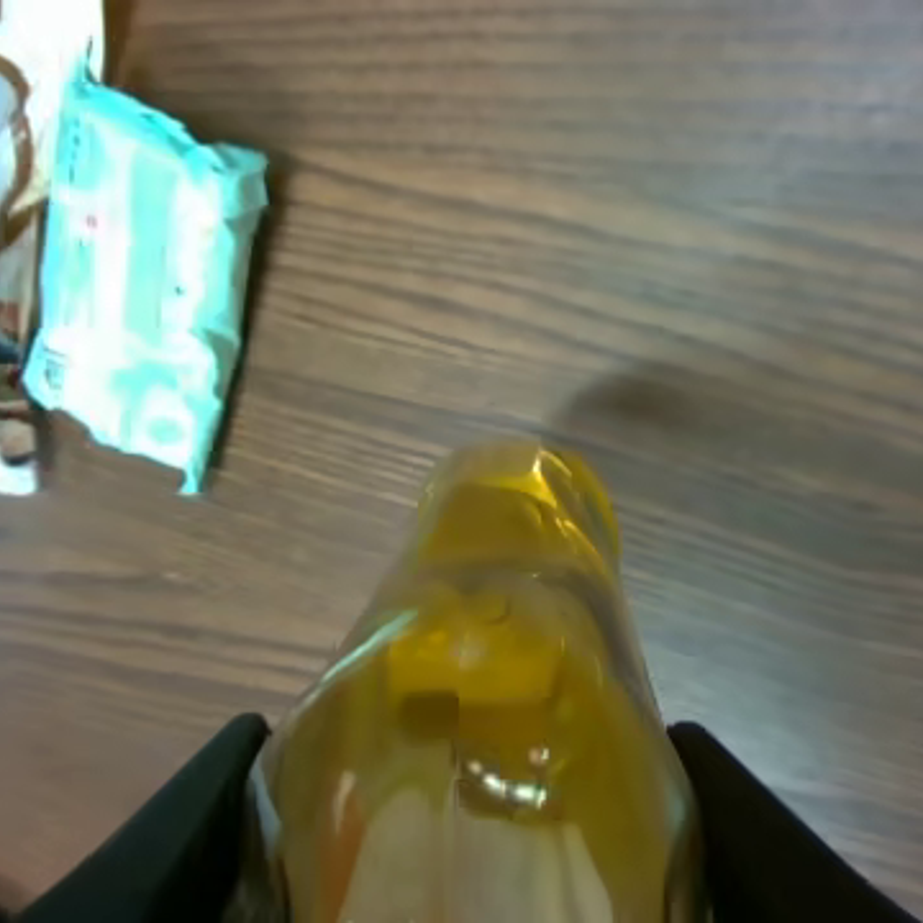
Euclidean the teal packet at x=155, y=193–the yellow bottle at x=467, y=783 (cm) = 22.4
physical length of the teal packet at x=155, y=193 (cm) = 11.1
